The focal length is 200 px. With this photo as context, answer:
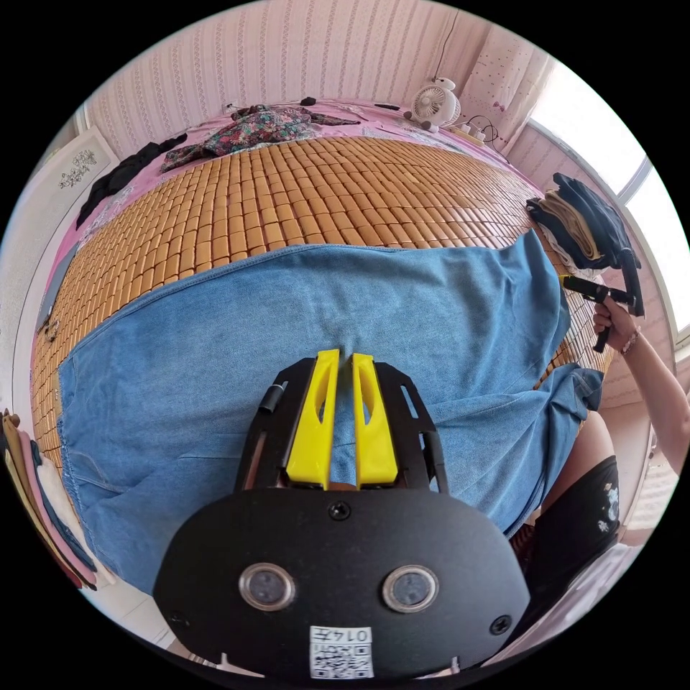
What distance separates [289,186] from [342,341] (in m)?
0.303

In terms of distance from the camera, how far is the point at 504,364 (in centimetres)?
21.0

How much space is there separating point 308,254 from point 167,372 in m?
0.202

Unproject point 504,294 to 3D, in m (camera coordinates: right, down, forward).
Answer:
(0.233, -0.085, 0.241)

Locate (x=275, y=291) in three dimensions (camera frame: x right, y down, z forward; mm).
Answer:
(-75, -63, 199)

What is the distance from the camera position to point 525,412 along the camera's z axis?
18.4cm

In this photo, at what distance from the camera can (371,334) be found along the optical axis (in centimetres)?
19.7

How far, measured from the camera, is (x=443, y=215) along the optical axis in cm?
29.2

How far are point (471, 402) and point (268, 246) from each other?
0.300 metres

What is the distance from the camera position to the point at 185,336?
0.577ft

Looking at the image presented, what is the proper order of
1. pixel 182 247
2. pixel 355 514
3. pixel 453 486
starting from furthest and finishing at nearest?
pixel 182 247, pixel 453 486, pixel 355 514

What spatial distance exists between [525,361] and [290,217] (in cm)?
38.9

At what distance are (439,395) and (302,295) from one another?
17.2 centimetres

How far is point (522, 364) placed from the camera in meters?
0.214

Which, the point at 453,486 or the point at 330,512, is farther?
the point at 453,486

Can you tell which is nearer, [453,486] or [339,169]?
[453,486]

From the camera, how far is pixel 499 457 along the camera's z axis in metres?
0.172

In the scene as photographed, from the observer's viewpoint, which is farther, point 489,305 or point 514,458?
point 489,305

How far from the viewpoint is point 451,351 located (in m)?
0.205

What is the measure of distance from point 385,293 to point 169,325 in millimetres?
251

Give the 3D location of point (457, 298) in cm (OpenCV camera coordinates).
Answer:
(13.9, -6.7, 23.0)

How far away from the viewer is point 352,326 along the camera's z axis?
196 millimetres

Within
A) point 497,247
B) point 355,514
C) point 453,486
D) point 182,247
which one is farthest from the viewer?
point 497,247
